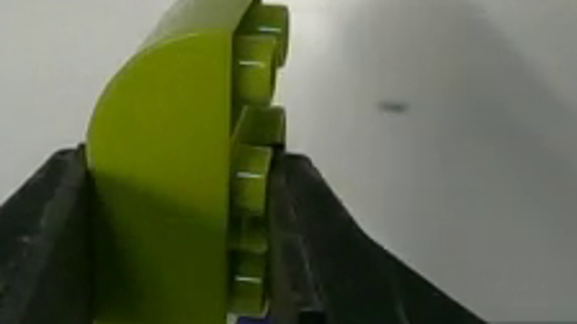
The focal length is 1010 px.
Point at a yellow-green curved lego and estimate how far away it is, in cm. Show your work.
Pixel: (186, 129)
Opposite edges: (87, 160), (268, 165)
Size in the image = √((268 − 87)² + (165 − 160)²) = 181 px
Actual size ≈ 2.4 cm
Depth = focal length × actual size ÷ size in the image = 1010 × 2.4 ÷ 181 = 13.4 cm
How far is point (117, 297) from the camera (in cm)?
13.5
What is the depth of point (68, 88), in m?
0.250
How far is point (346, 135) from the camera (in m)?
0.230
